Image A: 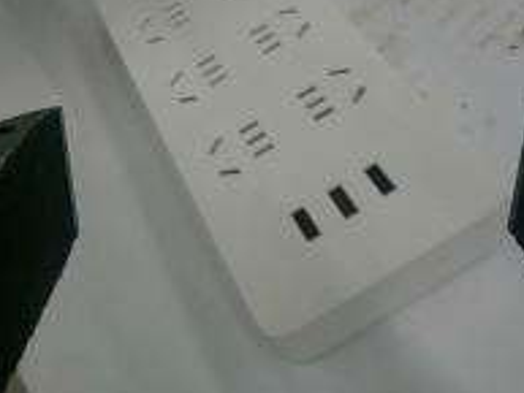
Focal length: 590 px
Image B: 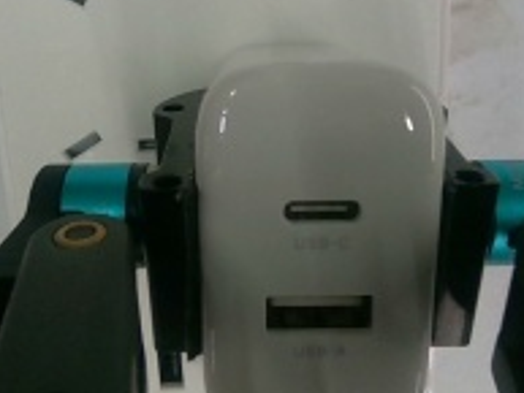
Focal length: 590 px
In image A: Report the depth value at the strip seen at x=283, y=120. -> 214mm
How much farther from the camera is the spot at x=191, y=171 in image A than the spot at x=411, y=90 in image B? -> 135mm
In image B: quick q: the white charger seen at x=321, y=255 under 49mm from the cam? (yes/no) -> No
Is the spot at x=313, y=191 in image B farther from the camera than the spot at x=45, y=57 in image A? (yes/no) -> No
